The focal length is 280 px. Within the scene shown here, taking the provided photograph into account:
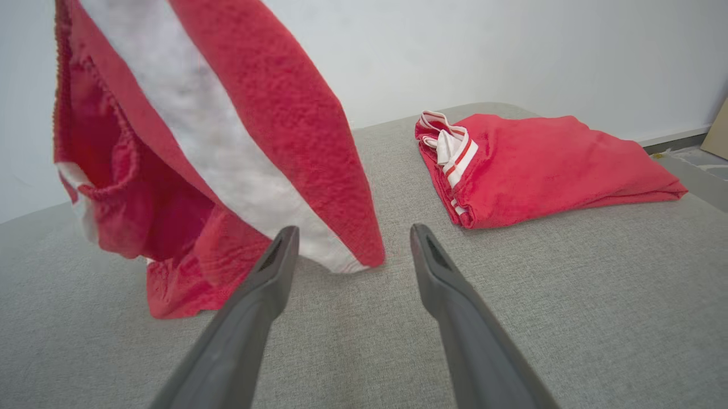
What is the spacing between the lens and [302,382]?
0.170m

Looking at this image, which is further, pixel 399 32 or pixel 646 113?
pixel 646 113

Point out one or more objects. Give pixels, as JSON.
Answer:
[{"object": "hanging cloth", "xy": [244, 142]}]

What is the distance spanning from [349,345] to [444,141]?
203 millimetres

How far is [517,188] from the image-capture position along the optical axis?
0.225 metres

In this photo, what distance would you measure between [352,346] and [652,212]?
26.4cm

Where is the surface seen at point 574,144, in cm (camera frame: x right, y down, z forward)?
(19.9, -7.7, 25.8)

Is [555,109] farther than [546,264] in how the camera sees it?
Yes

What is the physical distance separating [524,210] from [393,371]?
0.157 metres

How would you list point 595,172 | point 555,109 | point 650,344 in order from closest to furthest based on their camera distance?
point 650,344
point 595,172
point 555,109

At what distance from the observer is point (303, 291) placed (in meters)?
0.214

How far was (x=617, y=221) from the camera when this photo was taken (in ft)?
0.711

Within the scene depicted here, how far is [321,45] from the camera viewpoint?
1.806 ft

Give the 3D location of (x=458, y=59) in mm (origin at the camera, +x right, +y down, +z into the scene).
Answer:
(205, -362, 599)

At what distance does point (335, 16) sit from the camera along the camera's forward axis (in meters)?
0.525

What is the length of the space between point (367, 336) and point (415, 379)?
40mm

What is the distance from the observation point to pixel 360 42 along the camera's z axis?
0.556 meters

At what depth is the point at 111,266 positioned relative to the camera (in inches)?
10.71
